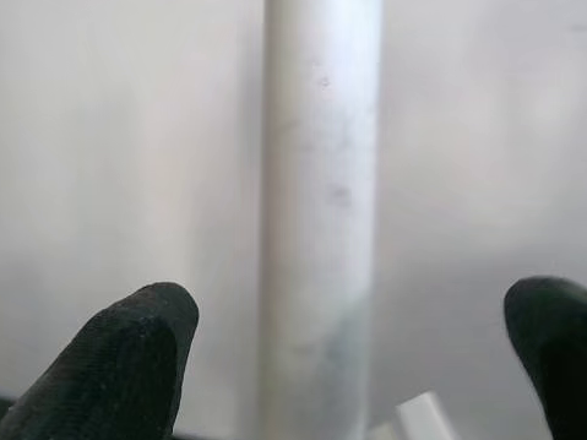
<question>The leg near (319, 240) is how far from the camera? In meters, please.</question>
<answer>0.086 meters</answer>
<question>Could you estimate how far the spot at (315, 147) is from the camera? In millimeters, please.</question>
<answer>86 millimeters</answer>
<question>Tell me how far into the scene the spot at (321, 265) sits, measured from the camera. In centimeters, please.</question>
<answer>8.6 centimeters</answer>
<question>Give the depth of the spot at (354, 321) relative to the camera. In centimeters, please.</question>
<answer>8.8 centimeters</answer>
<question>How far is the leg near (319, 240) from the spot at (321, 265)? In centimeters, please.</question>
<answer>0.4 centimeters</answer>
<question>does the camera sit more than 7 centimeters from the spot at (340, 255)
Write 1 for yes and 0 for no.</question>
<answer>1</answer>
